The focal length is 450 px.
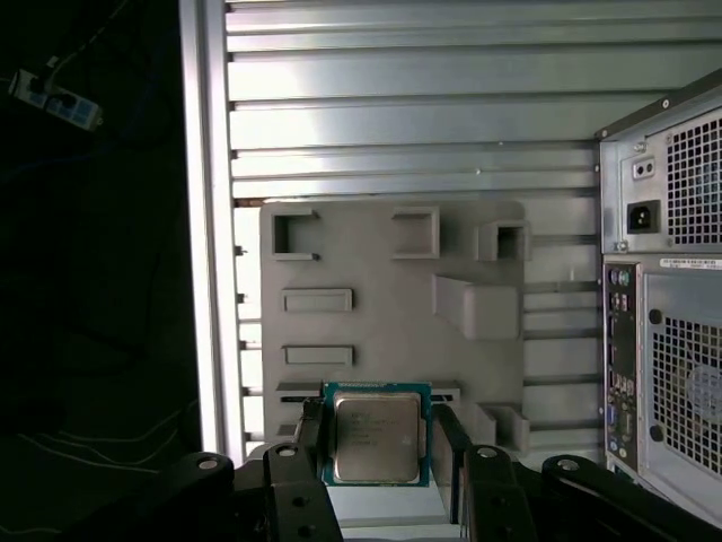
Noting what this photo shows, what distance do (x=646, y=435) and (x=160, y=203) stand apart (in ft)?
3.89

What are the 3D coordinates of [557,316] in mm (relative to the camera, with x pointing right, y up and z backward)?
(169, -31, -378)

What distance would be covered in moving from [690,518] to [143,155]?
4.345ft

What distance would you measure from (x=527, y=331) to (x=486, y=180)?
13.2 centimetres

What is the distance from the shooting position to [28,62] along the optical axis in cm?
116.5

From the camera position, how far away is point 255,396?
1.253ft

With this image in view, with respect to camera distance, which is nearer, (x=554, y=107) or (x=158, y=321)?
(x=554, y=107)

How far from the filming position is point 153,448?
123.6cm

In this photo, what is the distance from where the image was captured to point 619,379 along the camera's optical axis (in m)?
0.35

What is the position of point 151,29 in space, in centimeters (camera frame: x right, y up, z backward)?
(-54.6, 65.8, -116.6)

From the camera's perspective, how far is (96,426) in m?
1.23

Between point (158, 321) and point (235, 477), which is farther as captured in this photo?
point (158, 321)

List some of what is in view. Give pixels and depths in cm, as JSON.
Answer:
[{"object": "cpu", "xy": [372, 447], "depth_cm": 15.5}, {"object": "grey plate", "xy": [372, 272], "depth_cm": 36.8}]

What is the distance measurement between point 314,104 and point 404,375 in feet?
0.78

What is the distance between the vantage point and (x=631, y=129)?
326mm

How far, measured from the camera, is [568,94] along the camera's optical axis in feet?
1.21

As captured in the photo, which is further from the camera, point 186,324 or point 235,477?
point 186,324

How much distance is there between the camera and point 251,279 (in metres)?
0.38
